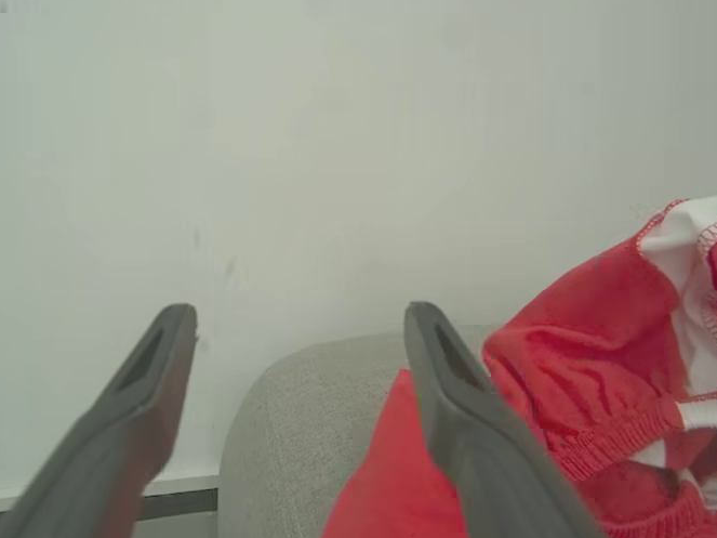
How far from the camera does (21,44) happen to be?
0.417m

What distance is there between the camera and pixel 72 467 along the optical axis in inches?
2.60

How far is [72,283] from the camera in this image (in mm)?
496

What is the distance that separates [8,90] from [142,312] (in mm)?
232

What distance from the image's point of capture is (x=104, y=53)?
0.435m

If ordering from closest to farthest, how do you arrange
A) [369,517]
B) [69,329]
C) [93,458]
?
[93,458] < [369,517] < [69,329]

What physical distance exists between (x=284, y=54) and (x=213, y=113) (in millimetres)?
82

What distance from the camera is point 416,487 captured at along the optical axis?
7.83 inches

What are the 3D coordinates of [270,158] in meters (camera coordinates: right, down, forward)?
(-0.084, -0.107, 0.504)

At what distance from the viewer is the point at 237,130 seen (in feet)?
1.595

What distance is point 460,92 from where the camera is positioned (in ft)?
1.729

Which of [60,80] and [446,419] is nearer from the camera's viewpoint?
[446,419]

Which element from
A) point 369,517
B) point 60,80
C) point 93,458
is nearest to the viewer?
point 93,458

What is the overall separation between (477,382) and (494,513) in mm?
25

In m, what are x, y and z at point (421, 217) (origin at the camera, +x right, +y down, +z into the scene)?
(0.067, -0.056, 0.567)

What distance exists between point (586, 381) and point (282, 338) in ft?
1.317

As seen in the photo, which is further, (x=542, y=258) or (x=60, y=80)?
(x=542, y=258)

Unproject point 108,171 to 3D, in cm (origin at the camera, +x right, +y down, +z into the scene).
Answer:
(-22.9, -9.1, 46.9)

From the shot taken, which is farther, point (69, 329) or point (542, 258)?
point (542, 258)

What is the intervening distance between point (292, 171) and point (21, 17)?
10.17 inches

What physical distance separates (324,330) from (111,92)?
0.317 metres

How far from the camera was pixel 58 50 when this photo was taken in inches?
16.75

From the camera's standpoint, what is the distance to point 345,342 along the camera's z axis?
1.499 ft
